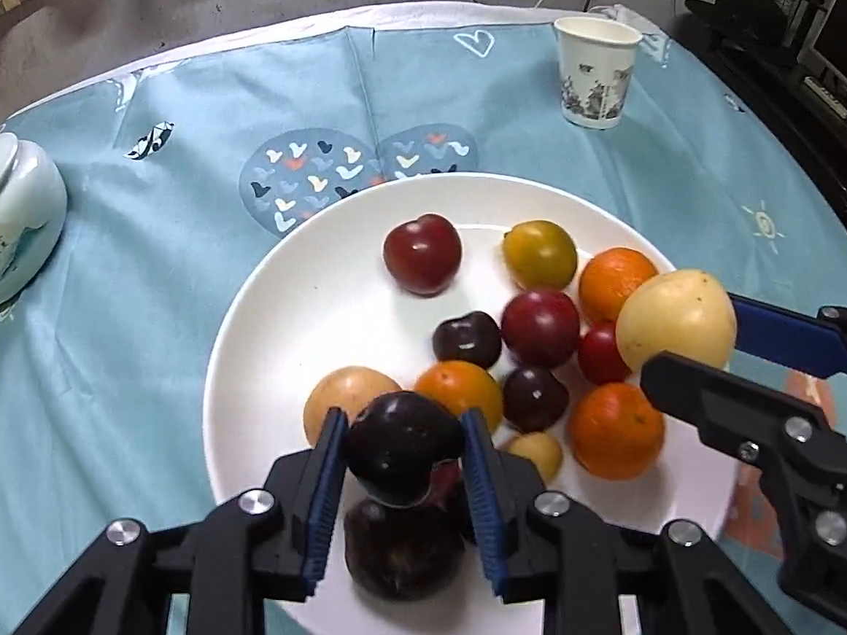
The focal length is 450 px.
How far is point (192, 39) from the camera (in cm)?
75.7
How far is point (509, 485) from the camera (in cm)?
8.6
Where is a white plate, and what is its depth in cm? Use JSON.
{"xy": [319, 307], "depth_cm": 22.7}
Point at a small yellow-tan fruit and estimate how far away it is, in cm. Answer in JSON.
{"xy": [684, 313], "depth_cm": 10.1}
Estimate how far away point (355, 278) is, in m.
0.236
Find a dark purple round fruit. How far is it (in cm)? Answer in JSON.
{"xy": [469, 337], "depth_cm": 20.1}
